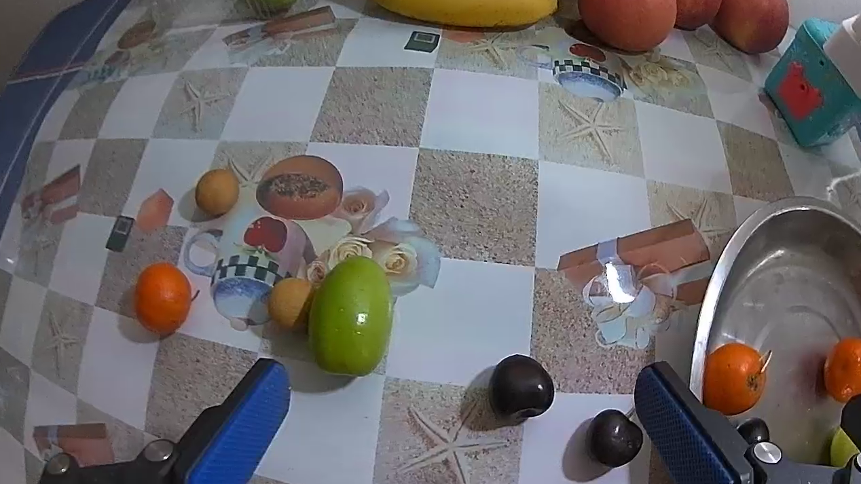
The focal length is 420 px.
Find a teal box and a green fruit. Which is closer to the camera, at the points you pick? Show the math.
Teal box: at (796, 75), depth: about 22.7 cm
Green fruit: at (351, 305), depth: about 16.5 cm
Compare the depths: 16.5 < 22.7
Closer: green fruit
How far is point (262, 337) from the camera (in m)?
0.189
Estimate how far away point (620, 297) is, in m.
0.200
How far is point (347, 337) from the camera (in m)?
0.160
